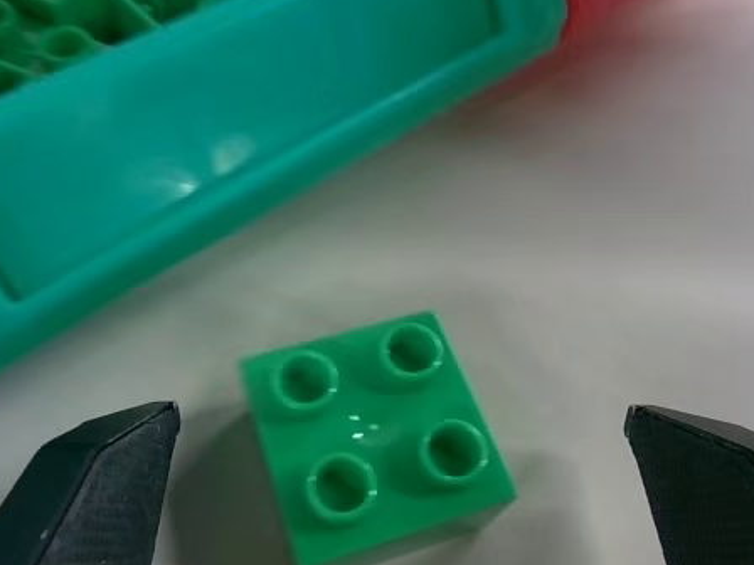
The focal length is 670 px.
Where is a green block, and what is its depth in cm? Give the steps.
Position in the image: (384, 459)
Edge pixels: (270, 473), (481, 413)
Apparent size = √((481 − 270)² + (473 − 413)²) = 219 px
Actual size ≈ 3.3 cm
Depth = focal length × actual size ÷ apparent size = 670 × 3.3 ÷ 219 = 10.1 cm
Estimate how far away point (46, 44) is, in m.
0.11
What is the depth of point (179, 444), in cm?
11.8
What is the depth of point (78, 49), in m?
0.11
